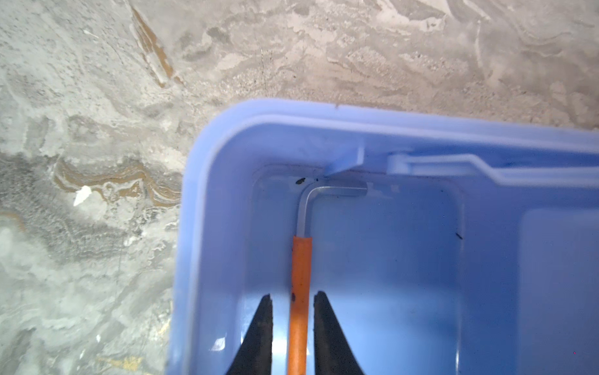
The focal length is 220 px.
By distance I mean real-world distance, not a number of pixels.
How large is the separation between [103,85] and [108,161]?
4.4 cm

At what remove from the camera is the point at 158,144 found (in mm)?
129

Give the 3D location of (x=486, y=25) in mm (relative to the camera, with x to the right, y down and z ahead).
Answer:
(128, -103, 153)

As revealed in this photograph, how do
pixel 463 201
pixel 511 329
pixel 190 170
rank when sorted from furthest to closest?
pixel 463 201 → pixel 511 329 → pixel 190 170

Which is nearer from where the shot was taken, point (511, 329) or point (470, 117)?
point (511, 329)

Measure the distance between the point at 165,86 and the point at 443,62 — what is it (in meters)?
0.182

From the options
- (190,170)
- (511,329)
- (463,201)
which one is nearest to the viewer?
(190,170)

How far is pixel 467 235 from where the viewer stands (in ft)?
0.459

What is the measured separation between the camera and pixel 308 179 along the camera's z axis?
134 mm

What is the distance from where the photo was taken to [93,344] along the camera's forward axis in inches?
4.82

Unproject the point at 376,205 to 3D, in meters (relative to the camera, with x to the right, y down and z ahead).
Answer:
(0.048, 0.010, 0.139)

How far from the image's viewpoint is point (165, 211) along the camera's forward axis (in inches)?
5.05

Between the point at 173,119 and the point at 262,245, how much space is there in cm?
9.1

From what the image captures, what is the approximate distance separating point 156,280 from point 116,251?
0.029 meters

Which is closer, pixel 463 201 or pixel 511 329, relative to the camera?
pixel 511 329

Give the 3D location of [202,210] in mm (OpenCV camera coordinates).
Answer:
(-27, 6, 59)

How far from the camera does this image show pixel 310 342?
0.427 feet

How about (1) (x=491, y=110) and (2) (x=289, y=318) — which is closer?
(2) (x=289, y=318)

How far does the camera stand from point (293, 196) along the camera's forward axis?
0.435 feet

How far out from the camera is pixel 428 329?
0.463 ft

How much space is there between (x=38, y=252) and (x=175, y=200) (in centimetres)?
8.4

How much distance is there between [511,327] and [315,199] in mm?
115

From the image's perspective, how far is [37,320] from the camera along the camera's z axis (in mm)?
120
